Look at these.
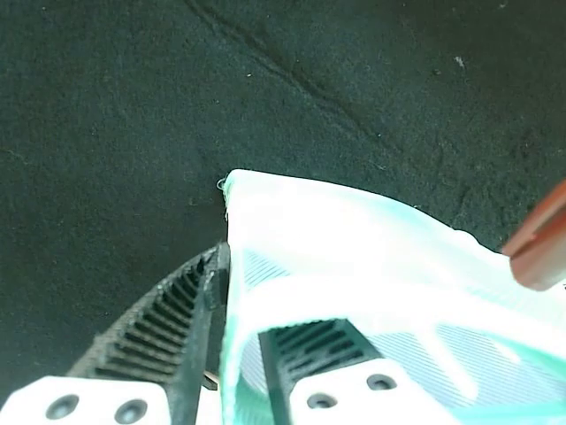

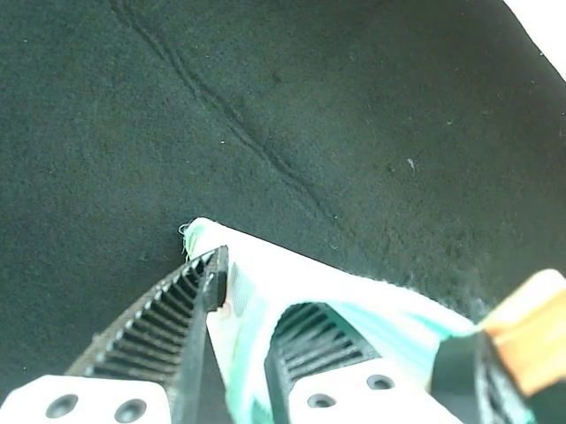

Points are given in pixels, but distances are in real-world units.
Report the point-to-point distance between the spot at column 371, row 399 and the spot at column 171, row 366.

1.6 in

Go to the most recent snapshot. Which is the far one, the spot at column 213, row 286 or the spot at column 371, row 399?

the spot at column 213, row 286

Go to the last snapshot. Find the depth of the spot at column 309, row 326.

3.8 in

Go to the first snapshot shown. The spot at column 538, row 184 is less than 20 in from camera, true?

yes

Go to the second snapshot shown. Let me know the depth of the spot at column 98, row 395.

2.8 in

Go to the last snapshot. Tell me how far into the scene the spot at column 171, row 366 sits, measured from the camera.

3.3 in

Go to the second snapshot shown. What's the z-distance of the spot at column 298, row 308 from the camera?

3.9 in

